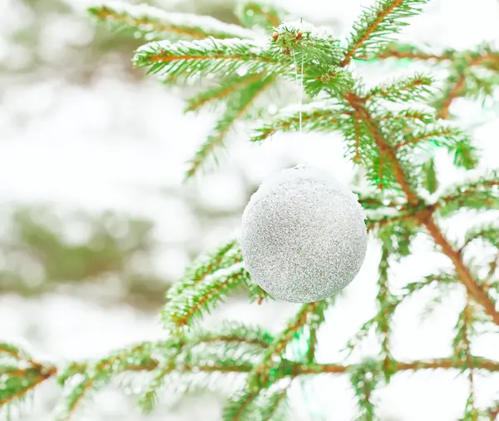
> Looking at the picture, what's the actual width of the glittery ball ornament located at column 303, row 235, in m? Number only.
0.070
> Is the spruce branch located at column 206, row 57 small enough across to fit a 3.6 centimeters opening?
Yes
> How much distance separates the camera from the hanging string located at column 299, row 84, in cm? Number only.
48.6
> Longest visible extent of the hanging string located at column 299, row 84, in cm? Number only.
7.4
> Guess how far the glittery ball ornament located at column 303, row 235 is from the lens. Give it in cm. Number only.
43.2
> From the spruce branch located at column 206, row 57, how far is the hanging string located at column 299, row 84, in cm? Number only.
6.2
